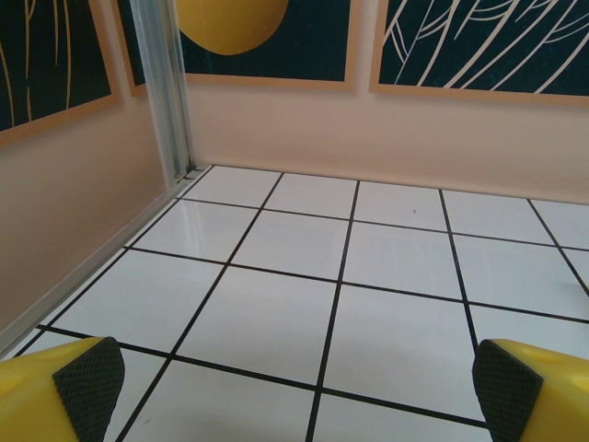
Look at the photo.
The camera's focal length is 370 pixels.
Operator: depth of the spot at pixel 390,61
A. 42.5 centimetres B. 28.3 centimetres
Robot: A. 42.5 centimetres
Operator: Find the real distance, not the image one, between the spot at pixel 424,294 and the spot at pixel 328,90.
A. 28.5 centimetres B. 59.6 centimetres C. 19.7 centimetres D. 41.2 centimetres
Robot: A. 28.5 centimetres
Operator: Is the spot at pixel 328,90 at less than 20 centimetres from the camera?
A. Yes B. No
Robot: B. No
